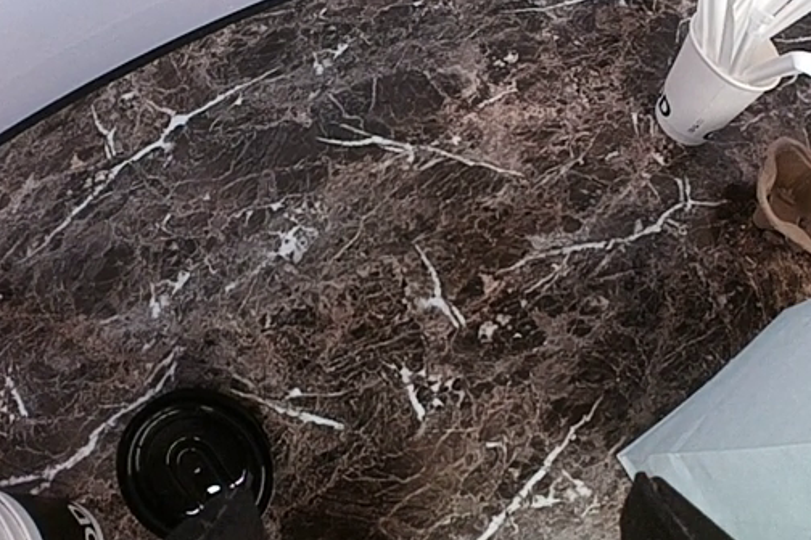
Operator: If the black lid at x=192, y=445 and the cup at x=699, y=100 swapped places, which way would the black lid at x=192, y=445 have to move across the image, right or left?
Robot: right
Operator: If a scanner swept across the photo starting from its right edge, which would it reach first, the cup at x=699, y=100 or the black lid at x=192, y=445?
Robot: the cup
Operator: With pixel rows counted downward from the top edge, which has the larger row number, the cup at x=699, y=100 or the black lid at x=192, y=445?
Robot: the black lid
